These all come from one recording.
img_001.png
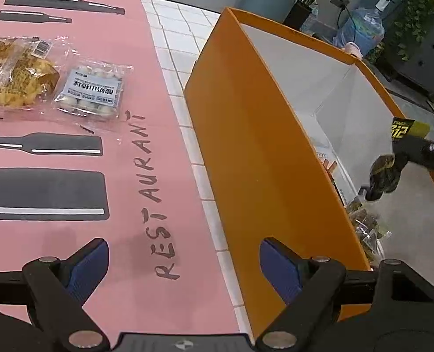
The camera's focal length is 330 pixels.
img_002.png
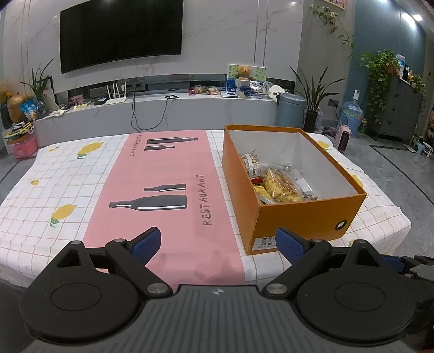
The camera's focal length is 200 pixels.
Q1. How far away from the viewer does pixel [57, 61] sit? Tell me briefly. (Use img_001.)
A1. 286 mm.

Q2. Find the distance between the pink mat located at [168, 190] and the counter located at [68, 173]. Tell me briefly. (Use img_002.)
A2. roughly 331 mm

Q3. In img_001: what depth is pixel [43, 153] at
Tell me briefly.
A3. 232 mm.

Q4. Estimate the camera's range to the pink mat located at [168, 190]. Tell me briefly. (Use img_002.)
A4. Around 443 mm.

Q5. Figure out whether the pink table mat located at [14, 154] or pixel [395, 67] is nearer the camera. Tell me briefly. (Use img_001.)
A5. Pretty sure it's the pink table mat located at [14, 154].

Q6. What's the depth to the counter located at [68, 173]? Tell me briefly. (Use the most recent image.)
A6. Roughly 473 mm from the viewpoint.

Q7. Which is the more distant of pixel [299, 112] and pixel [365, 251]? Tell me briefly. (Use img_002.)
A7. Probably pixel [299, 112].

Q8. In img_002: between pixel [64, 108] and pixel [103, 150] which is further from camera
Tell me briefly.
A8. Pixel [64, 108] is farther.

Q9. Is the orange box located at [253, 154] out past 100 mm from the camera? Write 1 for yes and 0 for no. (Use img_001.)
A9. 1

